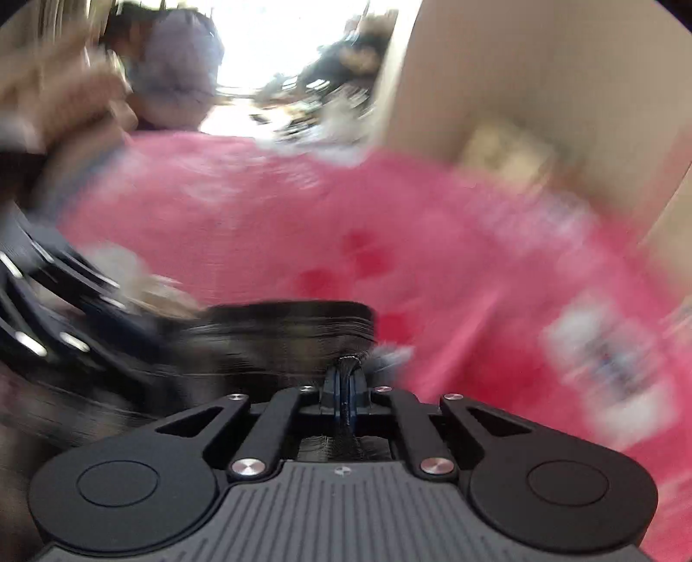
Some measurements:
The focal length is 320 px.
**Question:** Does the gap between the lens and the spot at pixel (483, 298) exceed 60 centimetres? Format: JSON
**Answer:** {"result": false}

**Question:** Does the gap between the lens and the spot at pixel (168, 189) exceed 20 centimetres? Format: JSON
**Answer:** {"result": true}

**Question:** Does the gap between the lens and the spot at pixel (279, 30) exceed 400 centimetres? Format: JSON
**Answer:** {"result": false}

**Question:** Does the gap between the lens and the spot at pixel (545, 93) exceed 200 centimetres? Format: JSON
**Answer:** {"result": false}

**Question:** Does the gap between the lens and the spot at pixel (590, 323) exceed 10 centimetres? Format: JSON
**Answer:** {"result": true}

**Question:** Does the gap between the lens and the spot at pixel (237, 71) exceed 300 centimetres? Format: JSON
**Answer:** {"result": false}

